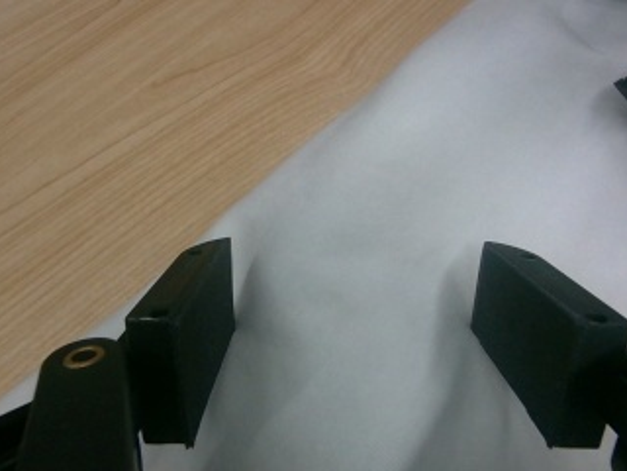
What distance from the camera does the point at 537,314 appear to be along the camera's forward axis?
0.071 metres

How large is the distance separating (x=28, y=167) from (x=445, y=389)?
0.477 ft

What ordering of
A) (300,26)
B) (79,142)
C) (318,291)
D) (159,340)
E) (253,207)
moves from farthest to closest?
(300,26), (79,142), (253,207), (318,291), (159,340)

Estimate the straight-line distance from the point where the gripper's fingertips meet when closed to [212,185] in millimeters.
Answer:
50

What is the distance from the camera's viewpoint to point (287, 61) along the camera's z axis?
0.515ft

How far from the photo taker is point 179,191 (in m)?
0.131

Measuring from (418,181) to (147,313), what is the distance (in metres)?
0.072

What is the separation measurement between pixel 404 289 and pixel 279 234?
32 millimetres

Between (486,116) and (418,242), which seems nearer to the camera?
(418,242)

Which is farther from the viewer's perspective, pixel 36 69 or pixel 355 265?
pixel 36 69

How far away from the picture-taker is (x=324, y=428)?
0.272 ft

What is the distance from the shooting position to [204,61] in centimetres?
16.1

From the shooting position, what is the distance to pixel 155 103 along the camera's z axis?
15.1 centimetres

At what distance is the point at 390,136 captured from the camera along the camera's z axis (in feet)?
0.386

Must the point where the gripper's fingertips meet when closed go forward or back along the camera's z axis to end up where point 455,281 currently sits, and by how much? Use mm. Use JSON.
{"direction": "back", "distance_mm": 19}

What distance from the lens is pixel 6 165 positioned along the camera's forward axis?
144 mm

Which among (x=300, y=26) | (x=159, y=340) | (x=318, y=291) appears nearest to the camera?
(x=159, y=340)

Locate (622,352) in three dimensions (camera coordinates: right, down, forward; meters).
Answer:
(0.046, 0.017, 0.062)

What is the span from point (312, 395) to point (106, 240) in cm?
7.8

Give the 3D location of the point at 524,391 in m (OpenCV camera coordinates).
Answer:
(0.037, 0.028, 0.075)

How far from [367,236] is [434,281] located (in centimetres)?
1.8

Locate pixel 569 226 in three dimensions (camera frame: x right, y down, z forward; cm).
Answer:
(6.2, -0.2, 10.2)

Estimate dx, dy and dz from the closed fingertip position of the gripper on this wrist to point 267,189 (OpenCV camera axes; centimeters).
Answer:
(-2.3, -2.1, 0.9)

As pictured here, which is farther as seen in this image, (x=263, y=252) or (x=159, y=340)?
(x=263, y=252)

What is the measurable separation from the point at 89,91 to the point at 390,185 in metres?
0.122

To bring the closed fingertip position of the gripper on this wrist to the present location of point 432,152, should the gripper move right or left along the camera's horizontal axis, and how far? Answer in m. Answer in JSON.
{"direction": "right", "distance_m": 0.022}

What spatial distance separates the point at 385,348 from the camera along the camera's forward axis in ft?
0.292
